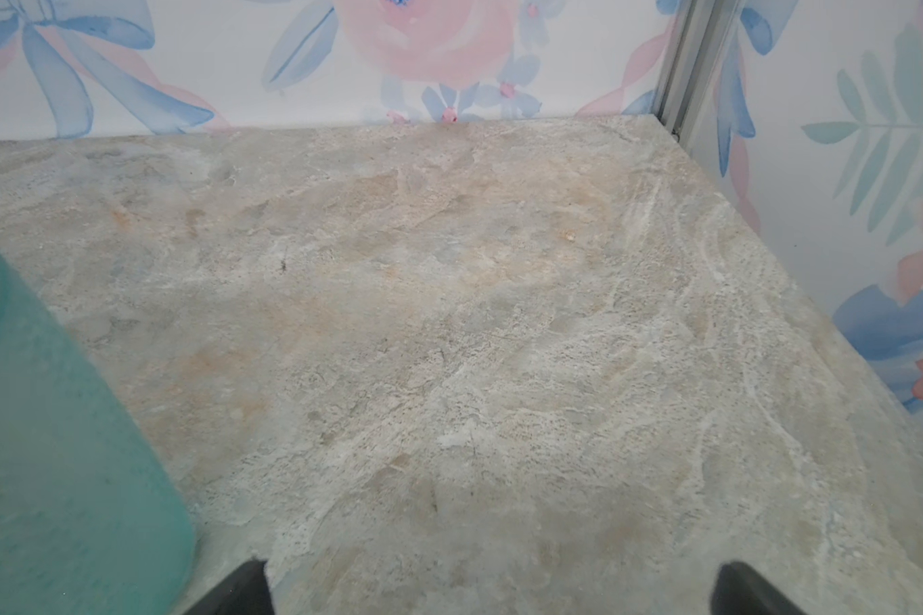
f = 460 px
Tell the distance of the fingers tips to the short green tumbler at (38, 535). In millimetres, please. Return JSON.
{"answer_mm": 101}
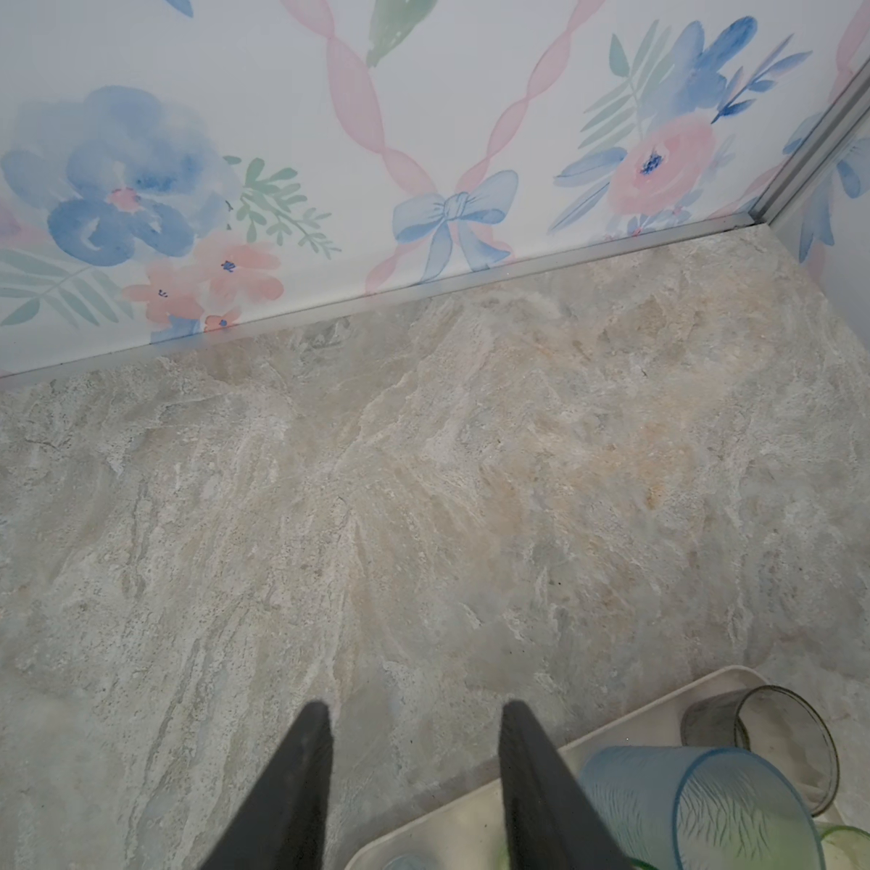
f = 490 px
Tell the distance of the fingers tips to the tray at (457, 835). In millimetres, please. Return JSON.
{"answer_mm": 338}
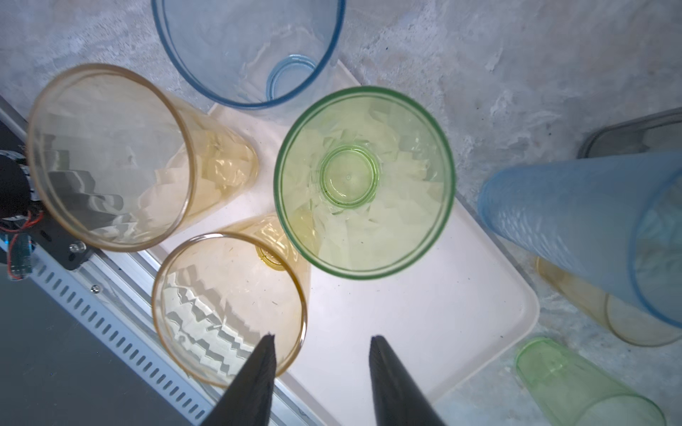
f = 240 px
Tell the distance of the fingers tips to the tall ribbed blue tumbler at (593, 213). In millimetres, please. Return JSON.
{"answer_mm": 152}
